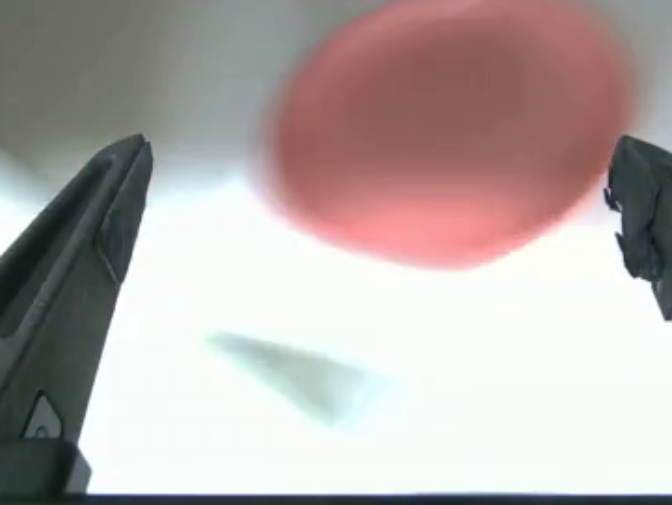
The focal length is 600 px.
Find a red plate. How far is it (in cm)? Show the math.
Position in the image: (455, 112)
Edge pixels: (274, 124), (626, 124)
Apparent span = 626 - 274 = 352 px
Real span ≈ 16.6 cm
Depth = focal length × real span / apparent span = 600 × 16.6 / 352 = 28.3 cm
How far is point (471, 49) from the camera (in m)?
0.293
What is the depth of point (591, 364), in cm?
20.1
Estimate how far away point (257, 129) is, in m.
0.318
